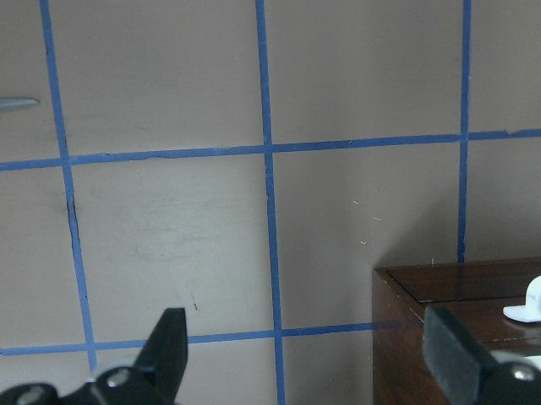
> From where this photo was taken, how far away is the point at (463, 226)? Give it in m. Reply in plain English.
Depth: 0.495 m.
> How far off is the point at (209, 205) from the point at (13, 222)? Give it in m. Reply in plain English.
Roughly 0.237 m.
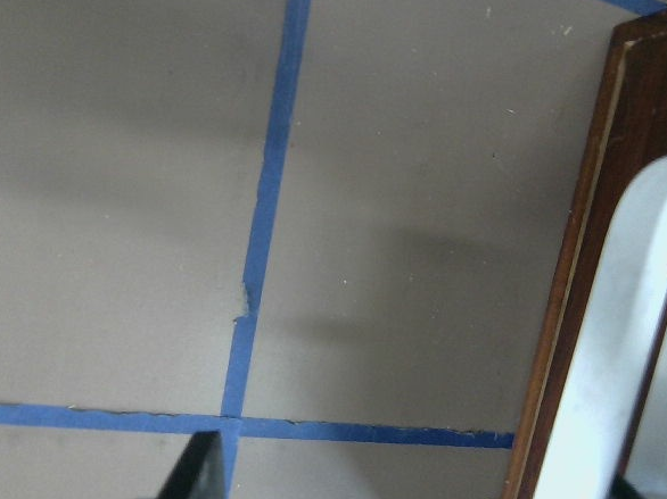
> From where this photo was taken, how far away is the point at (326, 460)? Give it in m. Reply in plain English.
Depth: 0.272 m.
> How far off is the point at (169, 383) from the point at (628, 141)? Give it in m. Reply in plain English.
Roughly 0.244 m.
